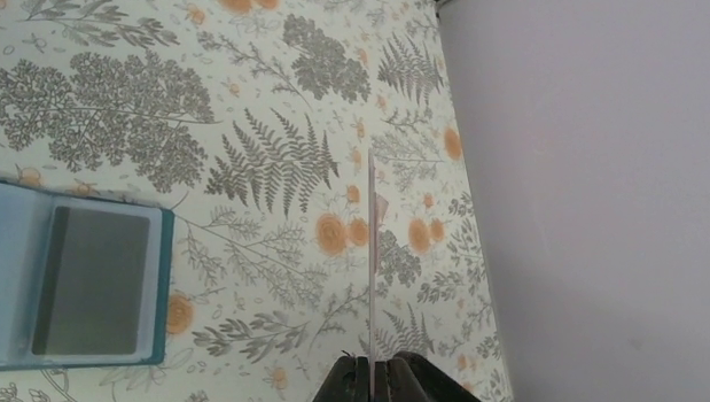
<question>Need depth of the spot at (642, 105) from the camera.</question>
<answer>Close to 62.8 cm.</answer>
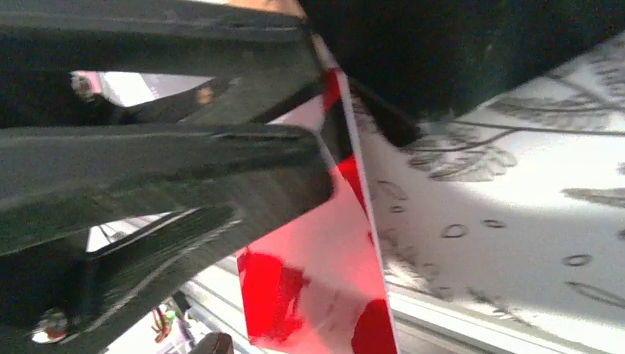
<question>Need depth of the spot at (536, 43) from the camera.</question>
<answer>Close to 5.2 cm.</answer>
